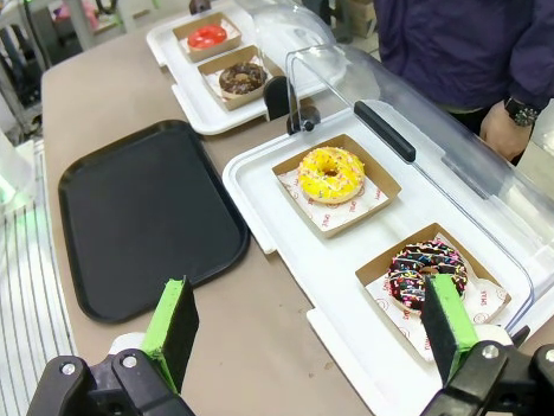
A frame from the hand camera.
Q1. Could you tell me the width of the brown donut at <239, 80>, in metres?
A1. about 0.087 metres

